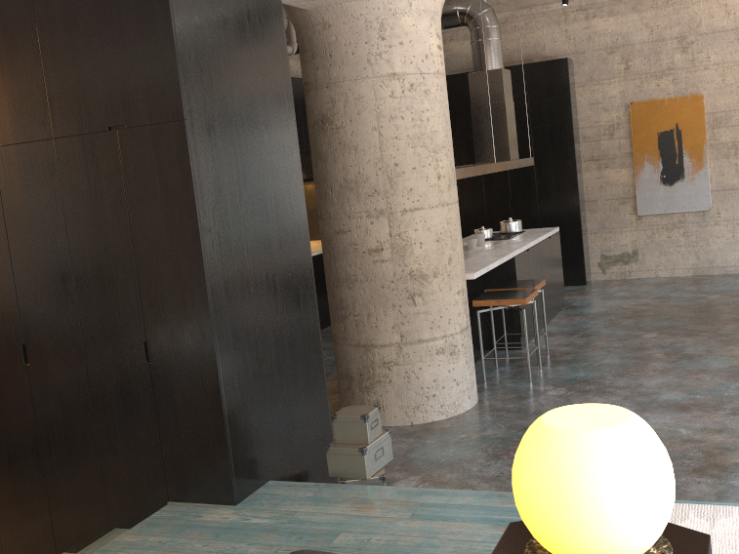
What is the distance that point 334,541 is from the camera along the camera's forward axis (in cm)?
341

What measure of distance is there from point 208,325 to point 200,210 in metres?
0.50

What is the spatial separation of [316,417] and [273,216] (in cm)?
112

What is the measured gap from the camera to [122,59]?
3.76 m

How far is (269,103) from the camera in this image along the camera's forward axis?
435 cm

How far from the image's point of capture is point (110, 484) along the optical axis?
4.18m

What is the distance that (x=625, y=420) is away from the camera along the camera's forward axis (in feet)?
7.94

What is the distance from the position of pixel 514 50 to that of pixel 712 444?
25.6 ft

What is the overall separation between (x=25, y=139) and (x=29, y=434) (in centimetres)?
145

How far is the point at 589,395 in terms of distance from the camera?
6530mm

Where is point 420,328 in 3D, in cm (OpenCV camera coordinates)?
(37, 37, 623)

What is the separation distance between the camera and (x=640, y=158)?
37.3 feet

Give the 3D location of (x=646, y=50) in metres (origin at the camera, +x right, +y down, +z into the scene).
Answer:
(3.61, -2.96, 11.16)

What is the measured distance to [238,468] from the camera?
3937 mm

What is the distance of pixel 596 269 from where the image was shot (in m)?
11.9

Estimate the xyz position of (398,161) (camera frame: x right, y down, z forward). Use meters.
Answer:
(0.21, -0.81, 6.08)

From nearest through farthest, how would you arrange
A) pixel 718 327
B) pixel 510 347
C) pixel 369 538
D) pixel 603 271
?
pixel 369 538 < pixel 510 347 < pixel 718 327 < pixel 603 271

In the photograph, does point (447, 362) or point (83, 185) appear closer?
point (83, 185)

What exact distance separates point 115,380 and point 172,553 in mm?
939

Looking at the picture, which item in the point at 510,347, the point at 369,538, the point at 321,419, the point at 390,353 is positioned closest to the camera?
the point at 369,538

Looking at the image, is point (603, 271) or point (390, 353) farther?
point (603, 271)

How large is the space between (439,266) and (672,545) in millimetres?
3836

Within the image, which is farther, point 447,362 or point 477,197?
point 477,197
